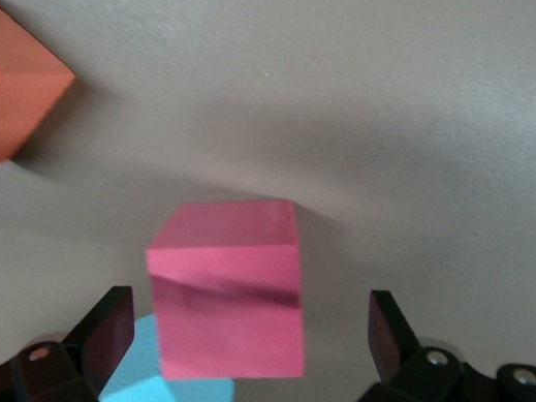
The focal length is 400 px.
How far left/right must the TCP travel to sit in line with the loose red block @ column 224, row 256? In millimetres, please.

Something like 10 mm left.

